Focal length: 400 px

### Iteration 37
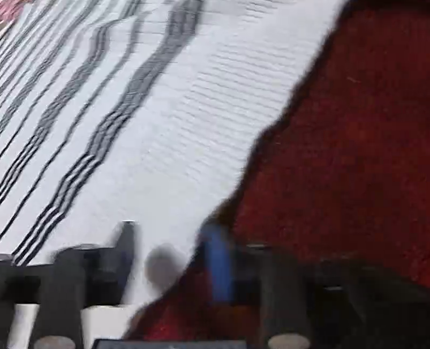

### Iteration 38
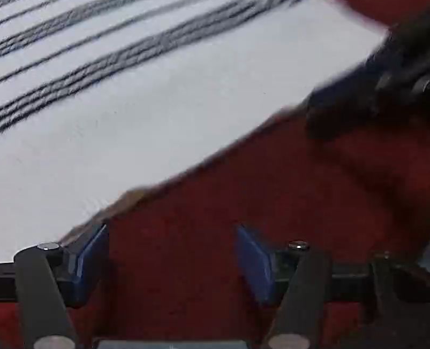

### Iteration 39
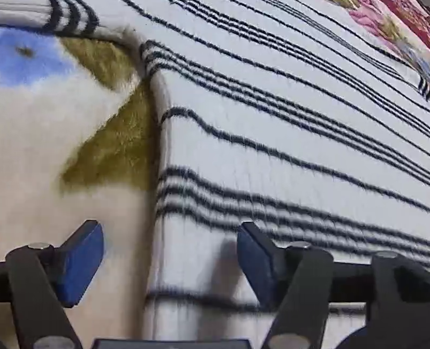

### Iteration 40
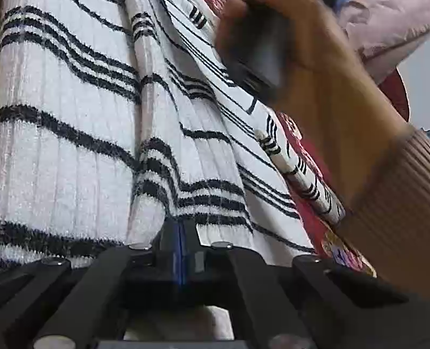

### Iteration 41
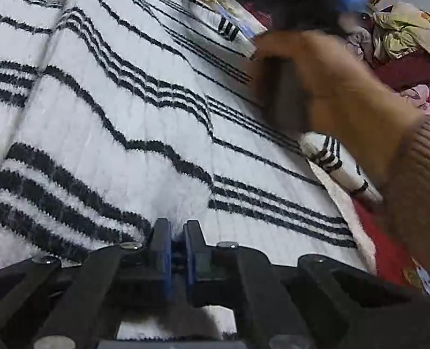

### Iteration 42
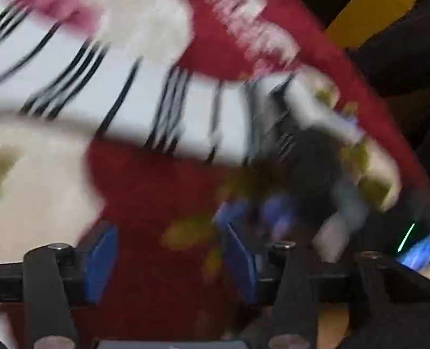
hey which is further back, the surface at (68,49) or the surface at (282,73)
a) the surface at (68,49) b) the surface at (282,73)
b)
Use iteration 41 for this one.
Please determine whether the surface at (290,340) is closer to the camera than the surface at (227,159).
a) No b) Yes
b)
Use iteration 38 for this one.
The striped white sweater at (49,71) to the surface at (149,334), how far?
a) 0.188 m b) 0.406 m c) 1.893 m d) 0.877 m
a)
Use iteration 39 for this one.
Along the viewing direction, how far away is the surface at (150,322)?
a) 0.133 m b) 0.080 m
a)
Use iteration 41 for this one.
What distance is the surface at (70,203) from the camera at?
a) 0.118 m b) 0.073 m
a)
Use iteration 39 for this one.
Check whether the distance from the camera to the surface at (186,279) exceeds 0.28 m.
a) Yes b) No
b)
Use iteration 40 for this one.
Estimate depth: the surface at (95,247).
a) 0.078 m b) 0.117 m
b)
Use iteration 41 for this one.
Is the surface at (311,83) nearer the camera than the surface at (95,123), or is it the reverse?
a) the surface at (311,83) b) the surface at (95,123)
b)
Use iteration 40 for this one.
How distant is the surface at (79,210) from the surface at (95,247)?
0.012 m
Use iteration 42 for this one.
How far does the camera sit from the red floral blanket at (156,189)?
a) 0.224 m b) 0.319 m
b)
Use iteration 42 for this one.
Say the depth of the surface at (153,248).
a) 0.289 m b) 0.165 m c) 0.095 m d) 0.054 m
a)
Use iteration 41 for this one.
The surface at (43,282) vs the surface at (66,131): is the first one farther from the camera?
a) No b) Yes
a)
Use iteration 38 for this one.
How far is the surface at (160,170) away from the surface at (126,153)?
0.022 m
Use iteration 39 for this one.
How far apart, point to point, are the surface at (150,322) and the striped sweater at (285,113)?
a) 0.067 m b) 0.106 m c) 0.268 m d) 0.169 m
d)
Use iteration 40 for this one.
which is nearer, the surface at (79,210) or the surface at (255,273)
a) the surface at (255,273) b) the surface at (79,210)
a)
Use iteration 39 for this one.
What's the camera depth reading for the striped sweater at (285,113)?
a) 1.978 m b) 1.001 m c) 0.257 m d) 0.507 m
c)
